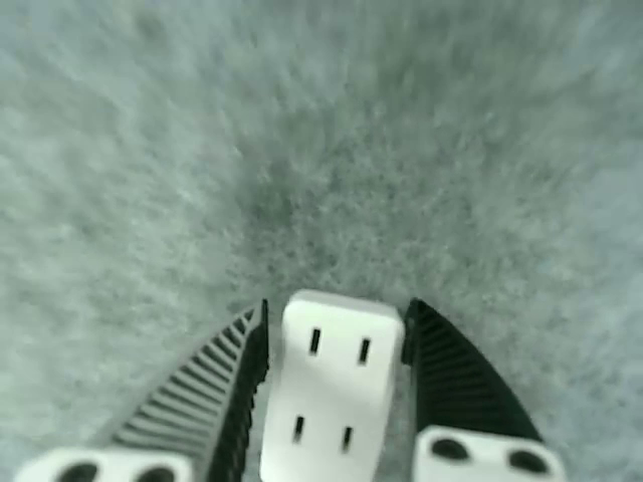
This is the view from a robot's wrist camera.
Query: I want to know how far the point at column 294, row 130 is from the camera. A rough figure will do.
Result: Roughly 11 centimetres
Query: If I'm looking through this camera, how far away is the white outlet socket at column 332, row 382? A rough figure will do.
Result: Roughly 11 centimetres
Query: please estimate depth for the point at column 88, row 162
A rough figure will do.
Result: Roughly 11 centimetres
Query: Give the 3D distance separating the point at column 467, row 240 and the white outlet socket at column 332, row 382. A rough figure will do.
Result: Roughly 5 centimetres
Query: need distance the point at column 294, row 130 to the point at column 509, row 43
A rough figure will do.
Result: Roughly 6 centimetres
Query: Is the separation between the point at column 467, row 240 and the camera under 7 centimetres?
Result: No
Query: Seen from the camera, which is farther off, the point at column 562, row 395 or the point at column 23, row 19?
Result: The point at column 562, row 395
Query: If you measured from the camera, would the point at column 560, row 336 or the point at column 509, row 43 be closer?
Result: The point at column 509, row 43
